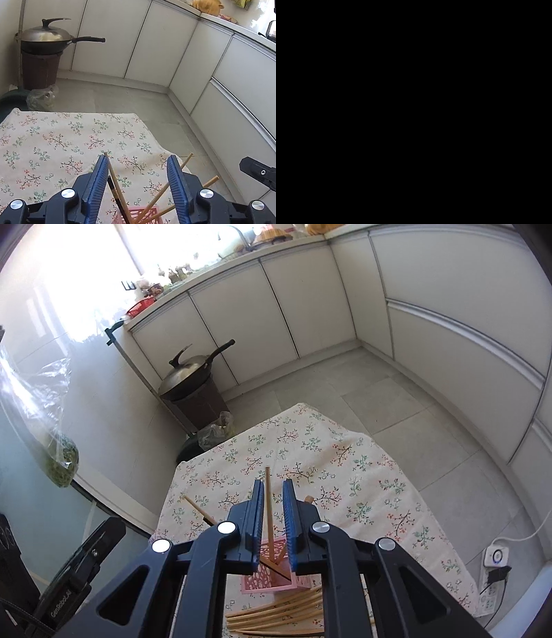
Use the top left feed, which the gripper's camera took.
Point (124, 31) is at a depth of 1095 mm.
Point (120, 75) is at a depth of 1312 mm.
The floral tablecloth at (47, 147) is at a depth of 409 mm.
Point (105, 37) is at a depth of 1083 mm.
